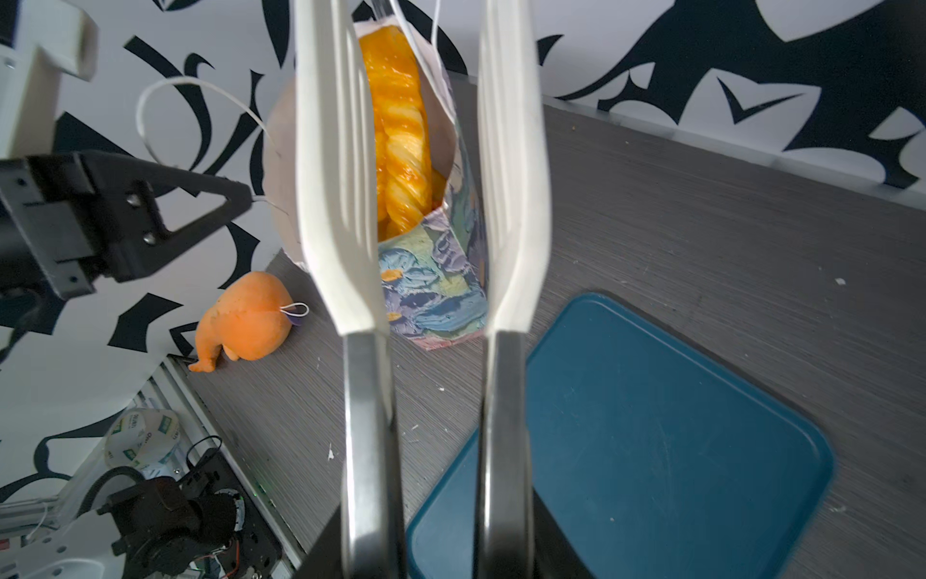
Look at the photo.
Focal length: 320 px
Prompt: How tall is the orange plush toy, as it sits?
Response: 9.9 cm

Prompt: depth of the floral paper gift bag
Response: 26.8 cm

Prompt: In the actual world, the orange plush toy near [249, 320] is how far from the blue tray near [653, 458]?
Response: 52.3 cm

